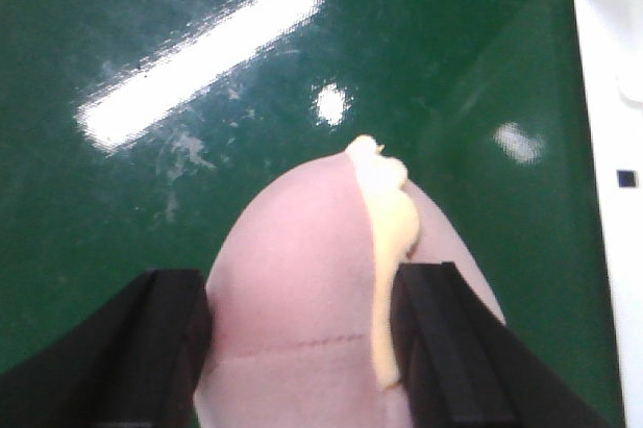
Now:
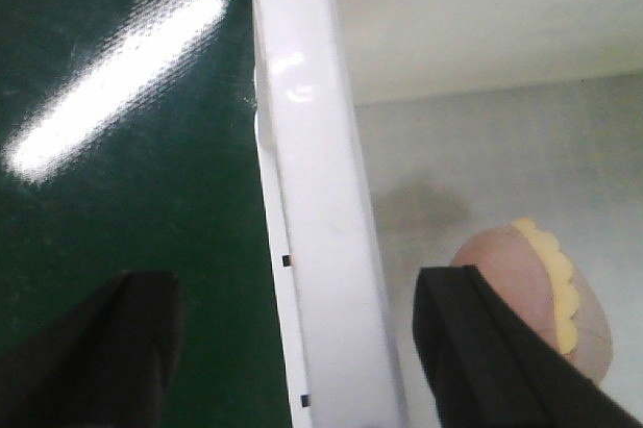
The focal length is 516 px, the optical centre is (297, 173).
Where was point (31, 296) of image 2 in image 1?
[201, 169]
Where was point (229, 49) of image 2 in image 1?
out of view
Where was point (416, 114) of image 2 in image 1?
out of view
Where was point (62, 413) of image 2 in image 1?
on the gripper
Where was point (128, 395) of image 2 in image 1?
on the gripper
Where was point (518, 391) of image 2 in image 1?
on the gripper
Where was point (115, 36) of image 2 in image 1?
out of view
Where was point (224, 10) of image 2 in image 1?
out of view
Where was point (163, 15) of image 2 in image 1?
out of view
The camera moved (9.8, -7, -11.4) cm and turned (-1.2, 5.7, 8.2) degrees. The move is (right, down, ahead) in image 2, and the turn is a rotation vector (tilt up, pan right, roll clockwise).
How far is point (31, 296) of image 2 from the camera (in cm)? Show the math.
Match in image 1: (201, 169)
Lens distortion: small
Corrected for the turn = (201, 169) rotated by (1.2, -5.7, -8.2) degrees = (147, 176)
Parallax in y = 176 − 296 = -120 px
Pixels from centre = 176 − 173 = 3 px
Depth = (focal length × move down − pixels from centre × move ahead) / parallax = (516 × (-7) − 3 × (-11.4)) / (-120) = (-3612 − (-34.2)) / (-120) = -3577.8 / (-120) = 29.8 cm
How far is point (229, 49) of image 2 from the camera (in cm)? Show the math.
Match in image 1: out of view, so can't triangulate
Depth ≈ 34.3 cm
